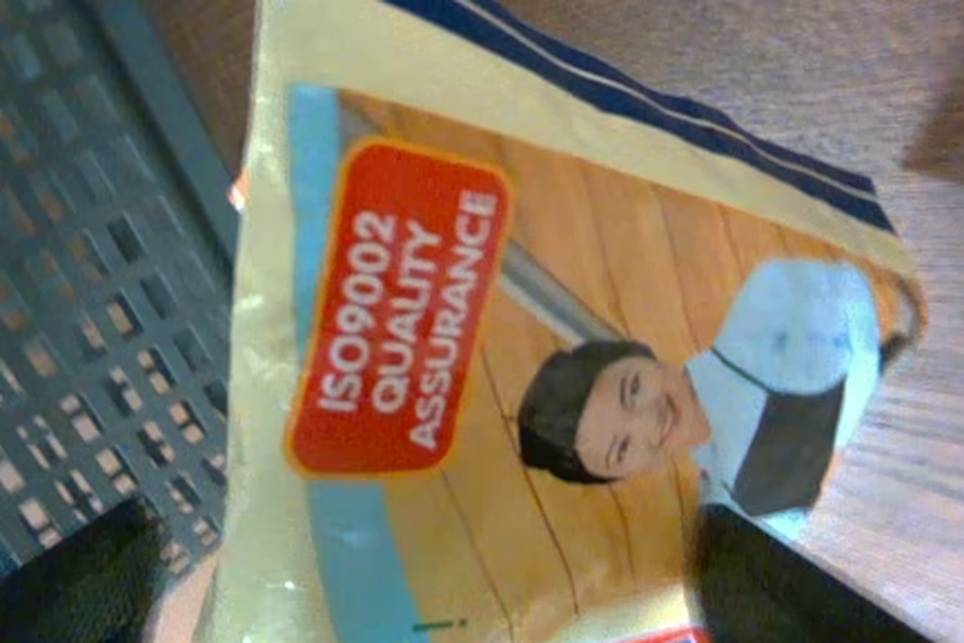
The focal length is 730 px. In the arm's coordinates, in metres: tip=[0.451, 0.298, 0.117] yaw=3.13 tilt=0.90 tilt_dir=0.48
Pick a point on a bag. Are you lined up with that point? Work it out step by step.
Bag: at (579, 310)
Spot straight below the gripper: (857, 165)
Error right in the image ~ 0.002 m
Error up in the image ~ 0.030 m (measured in the arm's xy plane; from this camera angle, the point appears below the landing spot)
Image right, in the arm's axes = (cos(yaw), sin(yaw)) = (cos(3.13), sin(3.13)) = (-1.000, 0.012)
Image up, in the arm's axes = (-sin(yaw), cos(yaw)) = (-0.012, -1.000)
Move = error right * image right + error up * image up = 0.002 * (-1.000, 0.012) + 0.030 * (-0.012, -1.000) = (-0.002, -0.030) m
Goal = tip + move = (0.451, 0.298) + (-0.002, -0.030) = (0.449, 0.268) m
Length of the move = sqrt((-0.002)**2 + (-0.030)**2) = 0.030 m
Lined up (within 0.02 m)? 0.030 >= 0.02, so no
